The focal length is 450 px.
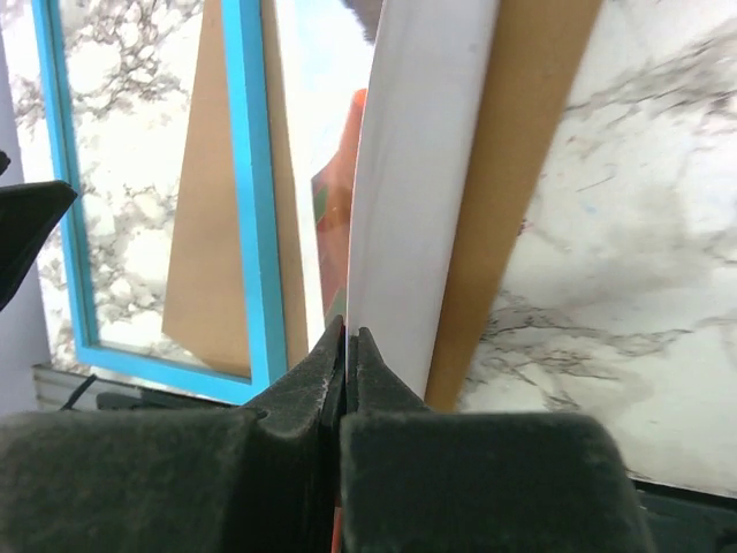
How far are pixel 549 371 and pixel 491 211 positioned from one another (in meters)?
0.097

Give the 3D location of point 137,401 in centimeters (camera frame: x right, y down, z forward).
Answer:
(-26.1, 13.6, 49.9)

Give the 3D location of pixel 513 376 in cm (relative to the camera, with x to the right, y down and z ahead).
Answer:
(8.4, 5.7, 26.8)

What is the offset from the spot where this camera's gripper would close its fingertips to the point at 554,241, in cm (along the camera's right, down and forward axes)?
(10.5, -4.0, 9.7)

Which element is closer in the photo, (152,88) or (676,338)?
(676,338)

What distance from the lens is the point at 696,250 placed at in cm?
21.1

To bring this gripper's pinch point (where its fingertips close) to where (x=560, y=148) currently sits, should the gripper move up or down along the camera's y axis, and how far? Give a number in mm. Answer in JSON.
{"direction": "up", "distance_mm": 89}

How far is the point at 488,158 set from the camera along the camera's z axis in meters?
0.257

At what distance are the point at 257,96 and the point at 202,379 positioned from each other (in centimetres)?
24.3

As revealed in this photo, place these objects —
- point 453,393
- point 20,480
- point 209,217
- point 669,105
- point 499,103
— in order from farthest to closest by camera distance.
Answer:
point 209,217 > point 453,393 > point 499,103 > point 669,105 > point 20,480

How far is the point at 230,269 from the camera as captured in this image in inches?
15.42

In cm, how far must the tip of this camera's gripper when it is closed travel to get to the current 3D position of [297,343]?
21.5

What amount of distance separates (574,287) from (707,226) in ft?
0.215

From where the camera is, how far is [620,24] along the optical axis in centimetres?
21.7

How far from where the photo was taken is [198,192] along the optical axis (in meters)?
0.403

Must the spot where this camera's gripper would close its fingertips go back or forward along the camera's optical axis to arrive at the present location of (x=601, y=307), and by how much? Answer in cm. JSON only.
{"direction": "forward", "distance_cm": 8.8}

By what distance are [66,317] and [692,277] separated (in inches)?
26.44

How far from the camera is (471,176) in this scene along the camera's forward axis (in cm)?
26.4

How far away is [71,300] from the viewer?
527 millimetres

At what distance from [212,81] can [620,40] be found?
30.4cm

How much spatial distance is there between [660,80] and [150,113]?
1.375 ft

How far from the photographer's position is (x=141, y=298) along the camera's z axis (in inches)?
18.86

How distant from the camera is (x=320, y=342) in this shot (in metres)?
0.127

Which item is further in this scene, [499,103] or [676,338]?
[499,103]

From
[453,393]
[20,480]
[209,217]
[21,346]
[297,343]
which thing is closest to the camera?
[20,480]

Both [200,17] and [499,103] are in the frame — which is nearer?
[499,103]

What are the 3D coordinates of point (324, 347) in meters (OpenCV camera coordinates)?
(-0.013, 0.018, 0.120)
